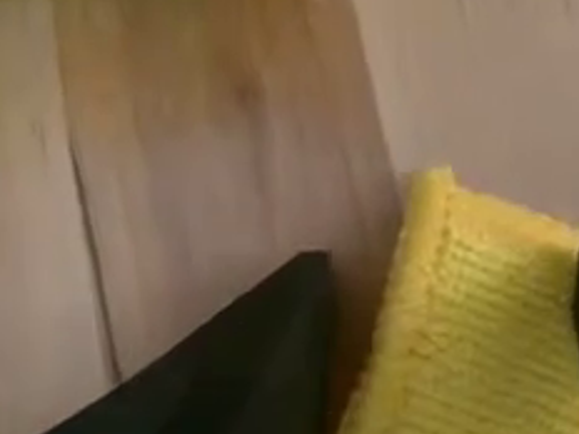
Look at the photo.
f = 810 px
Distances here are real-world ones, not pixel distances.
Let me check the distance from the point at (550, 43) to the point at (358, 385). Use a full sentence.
The straight-line distance between the point at (550, 43) and the point at (358, 385) is 5.5 centimetres.

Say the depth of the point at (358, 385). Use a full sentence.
The distance from the camera to the point at (358, 385) is 10.7 centimetres.

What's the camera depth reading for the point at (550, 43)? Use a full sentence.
The z-distance from the camera to the point at (550, 43) is 11.3 centimetres.

